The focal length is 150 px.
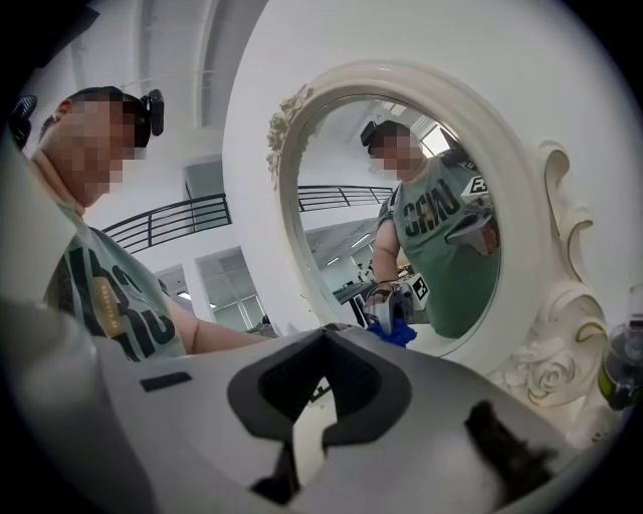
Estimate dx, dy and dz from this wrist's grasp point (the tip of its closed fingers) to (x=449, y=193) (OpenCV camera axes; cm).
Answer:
(42.9, -26.1, 28.5)

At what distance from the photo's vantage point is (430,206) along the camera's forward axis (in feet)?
1.525

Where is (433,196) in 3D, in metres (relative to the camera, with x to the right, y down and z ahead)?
(0.401, -0.215, 0.451)

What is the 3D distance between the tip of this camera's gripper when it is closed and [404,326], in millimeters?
298

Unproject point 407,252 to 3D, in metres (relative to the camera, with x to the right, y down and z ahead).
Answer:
(0.355, -0.016, 0.578)

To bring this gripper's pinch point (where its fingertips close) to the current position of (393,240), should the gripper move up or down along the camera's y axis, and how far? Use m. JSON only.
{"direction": "up", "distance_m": 0.123}

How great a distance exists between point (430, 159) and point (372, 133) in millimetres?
247

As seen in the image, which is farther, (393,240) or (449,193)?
(393,240)

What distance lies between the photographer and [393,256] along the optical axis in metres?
0.592

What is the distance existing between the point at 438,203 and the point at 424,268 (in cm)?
24.2

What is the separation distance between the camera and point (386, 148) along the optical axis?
1.596 ft

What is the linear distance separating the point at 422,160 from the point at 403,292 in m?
0.526

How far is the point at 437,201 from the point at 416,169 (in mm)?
169

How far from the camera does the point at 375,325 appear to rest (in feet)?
1.059

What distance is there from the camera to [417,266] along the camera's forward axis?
544mm

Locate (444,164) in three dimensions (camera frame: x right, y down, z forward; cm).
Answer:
(42.8, -32.1, 39.4)

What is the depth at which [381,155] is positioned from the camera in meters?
0.513

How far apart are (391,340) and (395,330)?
0.027m

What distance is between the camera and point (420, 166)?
48.8cm

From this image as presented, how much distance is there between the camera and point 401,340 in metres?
0.282

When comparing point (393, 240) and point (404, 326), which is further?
point (393, 240)

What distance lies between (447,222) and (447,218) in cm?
1.3

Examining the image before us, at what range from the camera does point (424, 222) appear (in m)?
0.492
